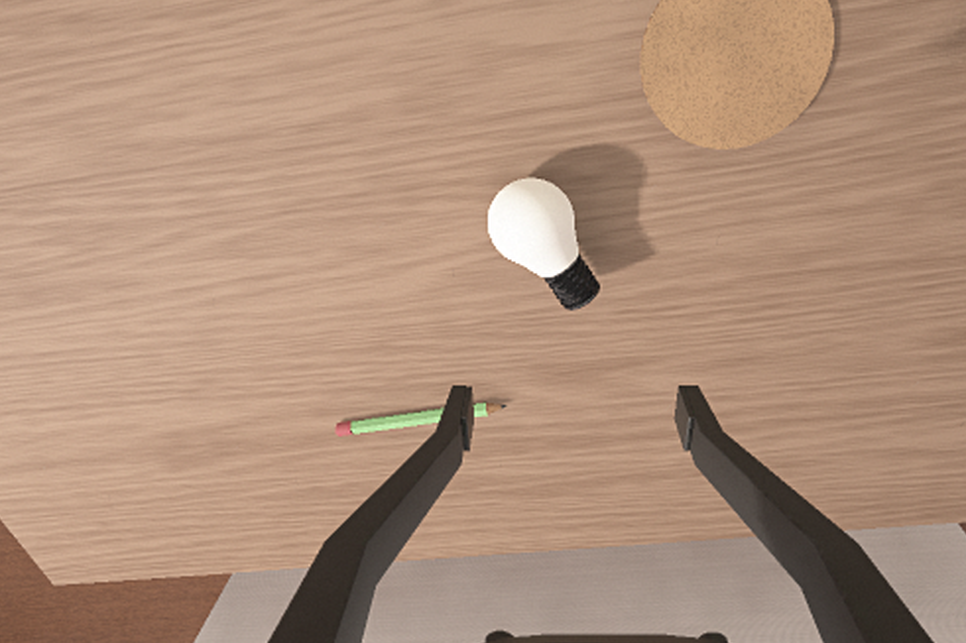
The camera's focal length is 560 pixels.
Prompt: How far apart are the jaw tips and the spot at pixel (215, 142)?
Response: Approximately 27.0 cm

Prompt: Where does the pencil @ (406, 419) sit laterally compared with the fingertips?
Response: Left 10.4 cm

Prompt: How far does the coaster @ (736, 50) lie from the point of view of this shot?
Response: Approximately 28.5 cm

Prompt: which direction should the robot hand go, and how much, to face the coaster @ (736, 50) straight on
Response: Right 8.9 cm and up 8.7 cm

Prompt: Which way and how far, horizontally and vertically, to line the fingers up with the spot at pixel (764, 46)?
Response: Right 10.2 cm and up 8.9 cm

